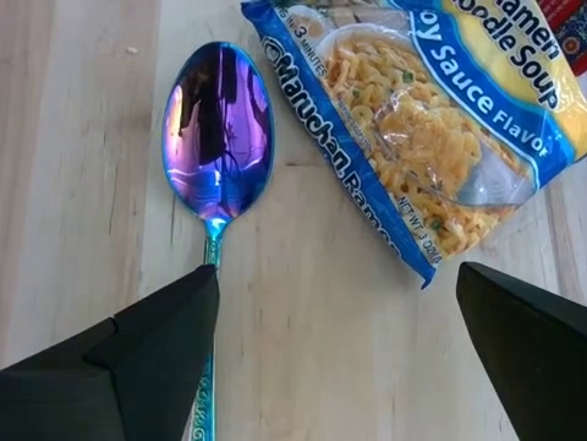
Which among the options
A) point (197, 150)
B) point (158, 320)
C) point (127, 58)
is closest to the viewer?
point (158, 320)

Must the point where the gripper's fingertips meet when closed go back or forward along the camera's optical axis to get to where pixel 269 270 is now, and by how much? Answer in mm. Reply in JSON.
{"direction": "forward", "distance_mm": 53}

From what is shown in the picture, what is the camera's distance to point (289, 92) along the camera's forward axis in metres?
0.167

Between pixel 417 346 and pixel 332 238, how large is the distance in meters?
0.056

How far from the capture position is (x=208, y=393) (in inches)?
5.83

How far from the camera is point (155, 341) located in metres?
0.072

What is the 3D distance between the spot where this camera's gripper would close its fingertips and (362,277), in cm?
5.7

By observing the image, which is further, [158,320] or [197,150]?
[197,150]

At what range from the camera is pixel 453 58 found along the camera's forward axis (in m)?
0.152

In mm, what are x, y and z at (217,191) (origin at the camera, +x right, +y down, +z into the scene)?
(-28, -11, 151)

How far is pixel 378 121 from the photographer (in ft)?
0.500

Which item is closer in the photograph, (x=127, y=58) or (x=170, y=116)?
(x=170, y=116)

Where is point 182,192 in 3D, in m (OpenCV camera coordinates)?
(-0.042, -0.011, 0.155)

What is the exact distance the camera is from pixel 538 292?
84 mm

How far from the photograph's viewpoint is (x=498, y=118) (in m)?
0.147

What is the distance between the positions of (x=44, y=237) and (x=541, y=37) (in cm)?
20.3

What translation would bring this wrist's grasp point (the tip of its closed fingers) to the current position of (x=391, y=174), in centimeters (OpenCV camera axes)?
(2.2, -3.5, 4.2)

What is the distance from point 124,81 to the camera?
0.566 feet

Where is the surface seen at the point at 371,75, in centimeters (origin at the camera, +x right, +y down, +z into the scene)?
(3.1, -5.7, 15.7)

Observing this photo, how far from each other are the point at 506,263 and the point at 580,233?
4.2cm

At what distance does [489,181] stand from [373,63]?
0.064 metres

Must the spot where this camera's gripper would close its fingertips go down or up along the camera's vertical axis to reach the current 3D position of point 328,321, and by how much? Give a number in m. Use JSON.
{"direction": "down", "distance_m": 0.022}

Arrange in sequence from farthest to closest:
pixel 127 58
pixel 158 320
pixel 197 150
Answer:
pixel 127 58, pixel 197 150, pixel 158 320

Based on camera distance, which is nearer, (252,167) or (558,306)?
(558,306)

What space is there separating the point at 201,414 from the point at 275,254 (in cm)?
6.5

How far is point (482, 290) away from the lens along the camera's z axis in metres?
0.093

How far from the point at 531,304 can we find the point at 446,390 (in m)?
0.097
